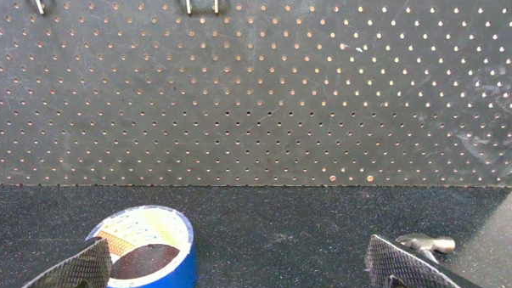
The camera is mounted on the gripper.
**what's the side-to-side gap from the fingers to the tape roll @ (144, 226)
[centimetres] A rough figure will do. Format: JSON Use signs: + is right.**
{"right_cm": -10}

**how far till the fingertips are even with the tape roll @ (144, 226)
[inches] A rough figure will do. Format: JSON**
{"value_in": 5}

